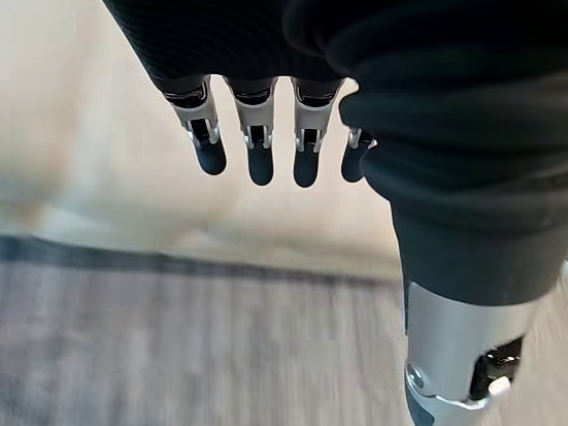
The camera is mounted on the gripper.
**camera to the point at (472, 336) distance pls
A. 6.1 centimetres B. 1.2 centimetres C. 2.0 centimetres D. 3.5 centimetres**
A

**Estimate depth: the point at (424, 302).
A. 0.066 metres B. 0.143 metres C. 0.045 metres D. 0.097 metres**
A

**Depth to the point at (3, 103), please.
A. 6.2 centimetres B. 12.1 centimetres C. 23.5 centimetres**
C

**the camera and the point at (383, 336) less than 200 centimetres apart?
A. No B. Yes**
B

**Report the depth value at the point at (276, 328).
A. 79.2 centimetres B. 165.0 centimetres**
A

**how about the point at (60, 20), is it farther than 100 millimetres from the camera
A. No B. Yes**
B

